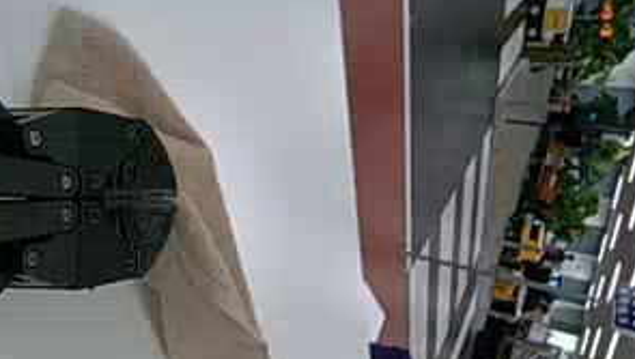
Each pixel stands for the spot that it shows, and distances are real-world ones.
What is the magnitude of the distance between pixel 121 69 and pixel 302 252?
365 millimetres

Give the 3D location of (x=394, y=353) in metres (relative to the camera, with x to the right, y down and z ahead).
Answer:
(0.395, 0.889, 2.326)

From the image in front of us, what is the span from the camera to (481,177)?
6323mm

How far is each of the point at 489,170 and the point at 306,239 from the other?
677.1 centimetres

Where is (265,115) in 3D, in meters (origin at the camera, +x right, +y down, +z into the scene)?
(-0.059, -0.073, 0.539)

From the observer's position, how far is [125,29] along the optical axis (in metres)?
0.376

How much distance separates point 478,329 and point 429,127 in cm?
614.7

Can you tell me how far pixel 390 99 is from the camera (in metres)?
3.050

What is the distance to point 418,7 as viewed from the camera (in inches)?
128.44

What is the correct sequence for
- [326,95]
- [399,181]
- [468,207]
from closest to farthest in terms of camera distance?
[326,95] → [399,181] → [468,207]

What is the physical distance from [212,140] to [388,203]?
2936 millimetres

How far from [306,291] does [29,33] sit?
482 mm

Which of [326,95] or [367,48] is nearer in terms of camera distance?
[326,95]

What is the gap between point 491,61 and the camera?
580.8 cm

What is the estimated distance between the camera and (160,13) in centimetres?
40.2

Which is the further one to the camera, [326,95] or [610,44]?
[610,44]

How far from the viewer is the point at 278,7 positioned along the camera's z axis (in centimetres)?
52.7

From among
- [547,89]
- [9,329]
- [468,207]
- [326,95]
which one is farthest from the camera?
[547,89]

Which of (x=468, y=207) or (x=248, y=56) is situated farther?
(x=468, y=207)

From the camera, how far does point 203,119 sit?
0.460 meters

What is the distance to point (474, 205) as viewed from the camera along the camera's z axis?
634.0cm

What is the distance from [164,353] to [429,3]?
3457 millimetres

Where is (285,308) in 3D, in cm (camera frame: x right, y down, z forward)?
(-4.4, 17.8, 63.8)
